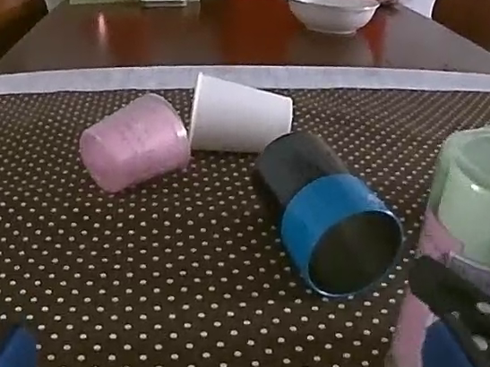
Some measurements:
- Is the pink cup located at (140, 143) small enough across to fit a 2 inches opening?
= Nope.
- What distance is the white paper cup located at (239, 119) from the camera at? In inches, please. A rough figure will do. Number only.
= 19
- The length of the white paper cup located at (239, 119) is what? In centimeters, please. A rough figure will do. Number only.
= 9
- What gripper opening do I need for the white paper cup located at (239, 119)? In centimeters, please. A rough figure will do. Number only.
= 6
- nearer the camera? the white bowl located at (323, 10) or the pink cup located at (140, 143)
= pink cup
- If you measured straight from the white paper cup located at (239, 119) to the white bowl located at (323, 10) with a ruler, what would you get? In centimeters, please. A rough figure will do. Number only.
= 53
